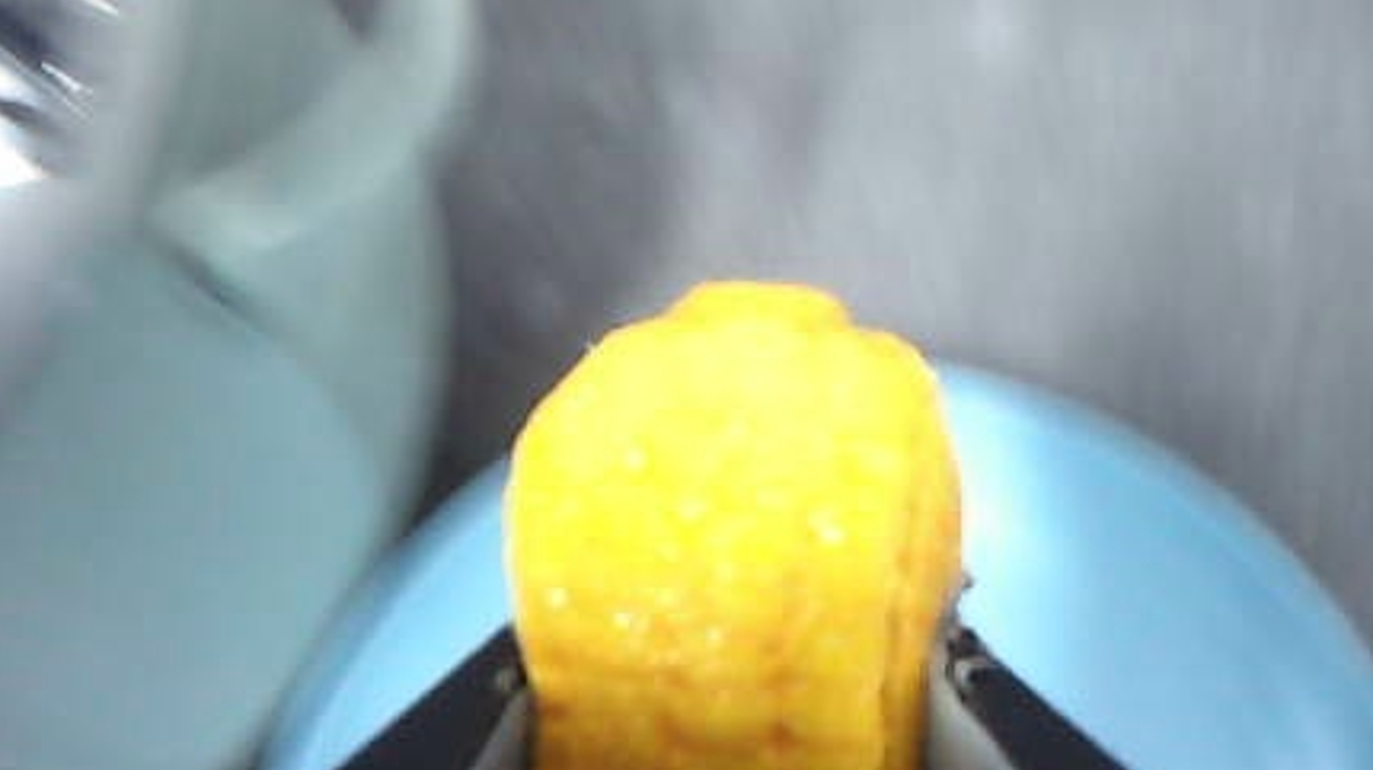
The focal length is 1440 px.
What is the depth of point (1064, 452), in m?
0.276
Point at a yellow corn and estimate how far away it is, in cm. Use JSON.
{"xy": [739, 493], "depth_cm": 10.5}
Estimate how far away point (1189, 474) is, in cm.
29.0
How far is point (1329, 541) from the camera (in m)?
0.281
